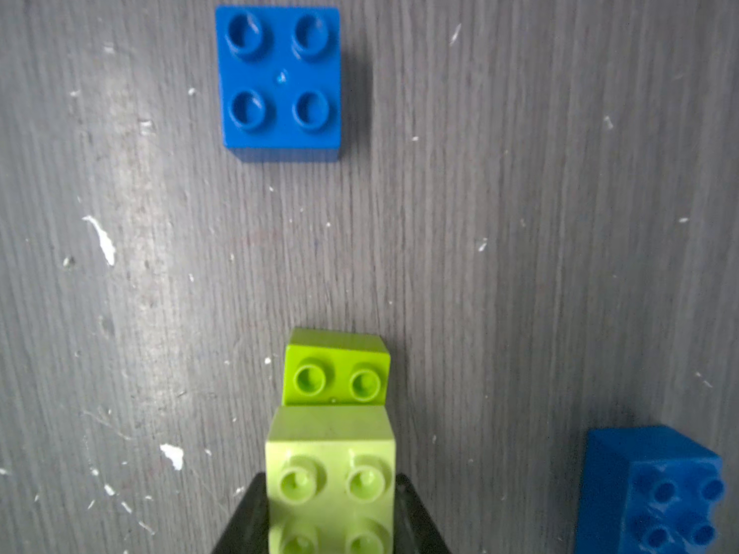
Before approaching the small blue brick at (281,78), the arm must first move 1.6 cm to the left and 9.7 cm up.
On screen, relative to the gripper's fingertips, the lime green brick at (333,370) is higher.
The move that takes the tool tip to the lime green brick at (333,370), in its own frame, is 0.3 cm to the left, 2.7 cm up and 1.6 cm forward.
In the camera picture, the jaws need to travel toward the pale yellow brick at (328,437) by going up.
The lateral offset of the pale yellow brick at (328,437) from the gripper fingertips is 0.4 cm to the left.
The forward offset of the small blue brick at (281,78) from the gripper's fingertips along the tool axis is 3.8 cm.
